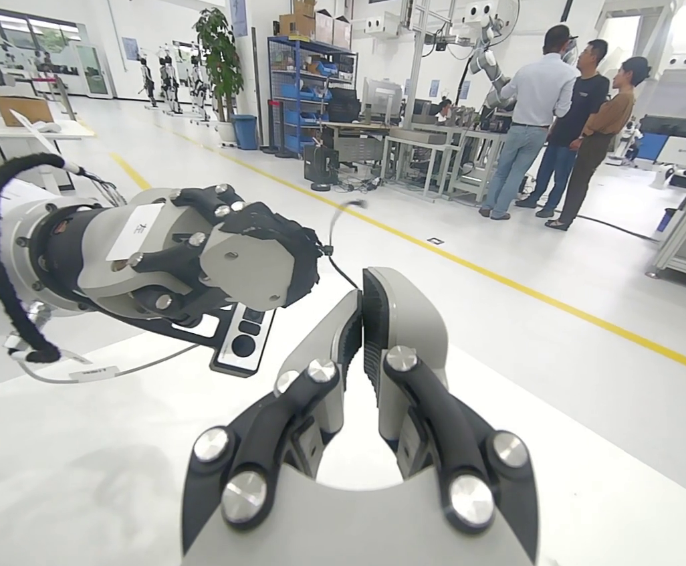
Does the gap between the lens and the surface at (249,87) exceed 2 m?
yes
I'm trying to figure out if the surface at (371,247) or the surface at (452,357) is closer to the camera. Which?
the surface at (452,357)
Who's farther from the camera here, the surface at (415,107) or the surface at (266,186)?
the surface at (415,107)
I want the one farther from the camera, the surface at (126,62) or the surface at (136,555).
the surface at (126,62)
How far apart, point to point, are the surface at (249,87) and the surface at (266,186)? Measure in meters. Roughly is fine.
2.1 m
